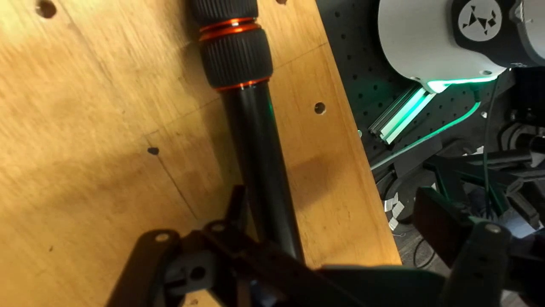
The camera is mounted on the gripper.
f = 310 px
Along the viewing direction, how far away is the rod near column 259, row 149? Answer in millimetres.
~176 mm
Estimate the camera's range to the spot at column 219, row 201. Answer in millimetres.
~220 mm
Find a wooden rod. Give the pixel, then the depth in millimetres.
I don't see the wooden rod anywhere in the frame.
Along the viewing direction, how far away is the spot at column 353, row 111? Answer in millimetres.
~400 mm
